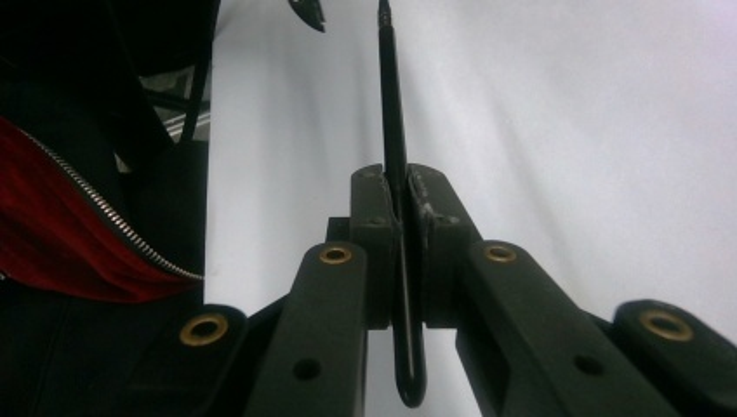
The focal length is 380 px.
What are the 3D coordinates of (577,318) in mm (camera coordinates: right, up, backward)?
(31, -17, -56)

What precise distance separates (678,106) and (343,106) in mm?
177

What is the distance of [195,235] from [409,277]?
175 millimetres

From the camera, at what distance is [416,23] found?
0.263 meters

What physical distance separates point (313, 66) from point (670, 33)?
0.213 m

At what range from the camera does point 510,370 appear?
0.057 meters

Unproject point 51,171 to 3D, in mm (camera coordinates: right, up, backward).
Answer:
(-144, 17, -171)

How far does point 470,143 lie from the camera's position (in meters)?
0.202

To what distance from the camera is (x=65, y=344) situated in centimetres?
16.9

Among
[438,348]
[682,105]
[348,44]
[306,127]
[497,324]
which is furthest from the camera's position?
[348,44]

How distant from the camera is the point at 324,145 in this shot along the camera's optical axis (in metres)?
0.230

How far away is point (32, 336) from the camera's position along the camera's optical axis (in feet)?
0.542

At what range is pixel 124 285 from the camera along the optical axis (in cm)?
18.8

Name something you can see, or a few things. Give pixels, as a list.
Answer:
- handle [388,86]

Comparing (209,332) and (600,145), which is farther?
(600,145)

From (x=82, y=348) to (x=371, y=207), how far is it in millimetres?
171

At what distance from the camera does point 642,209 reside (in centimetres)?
16.2

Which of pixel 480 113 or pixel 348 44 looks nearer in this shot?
pixel 480 113
